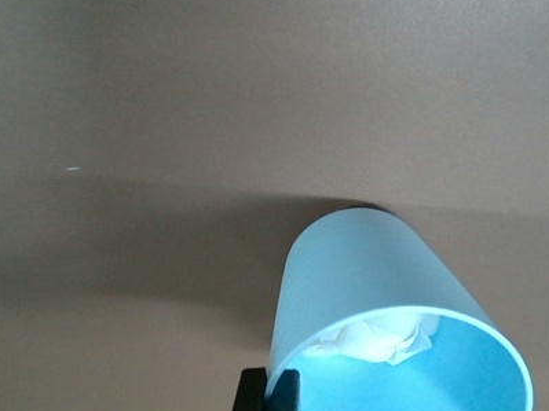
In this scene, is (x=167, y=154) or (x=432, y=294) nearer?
(x=432, y=294)

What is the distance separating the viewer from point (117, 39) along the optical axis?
0.184m

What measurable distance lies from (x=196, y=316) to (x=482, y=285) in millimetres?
123

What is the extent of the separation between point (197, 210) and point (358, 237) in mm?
67

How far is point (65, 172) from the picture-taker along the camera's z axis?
8.11 inches

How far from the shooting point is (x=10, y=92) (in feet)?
0.635

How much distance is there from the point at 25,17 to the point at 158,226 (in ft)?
0.286

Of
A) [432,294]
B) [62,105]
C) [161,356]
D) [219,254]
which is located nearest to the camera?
[432,294]

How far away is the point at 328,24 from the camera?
17.8 cm

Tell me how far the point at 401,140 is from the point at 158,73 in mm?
90

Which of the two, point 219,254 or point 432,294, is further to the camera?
point 219,254

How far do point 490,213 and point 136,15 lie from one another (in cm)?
15.0

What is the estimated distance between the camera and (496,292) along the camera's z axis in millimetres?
221

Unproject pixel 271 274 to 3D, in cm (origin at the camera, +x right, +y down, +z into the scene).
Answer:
(-0.1, 2.8, 22.2)

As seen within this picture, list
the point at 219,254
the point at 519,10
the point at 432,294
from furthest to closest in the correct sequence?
the point at 219,254, the point at 519,10, the point at 432,294

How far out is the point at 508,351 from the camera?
14.6 cm

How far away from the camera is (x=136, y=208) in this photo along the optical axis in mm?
211

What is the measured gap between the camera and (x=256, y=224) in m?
0.212

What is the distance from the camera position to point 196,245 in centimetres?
21.7

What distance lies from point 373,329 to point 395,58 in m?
0.100

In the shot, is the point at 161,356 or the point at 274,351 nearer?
the point at 274,351

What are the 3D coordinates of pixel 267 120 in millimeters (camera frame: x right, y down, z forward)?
(-2, -31, 194)

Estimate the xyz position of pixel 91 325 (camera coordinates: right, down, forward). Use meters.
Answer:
(-0.079, 0.052, 0.237)
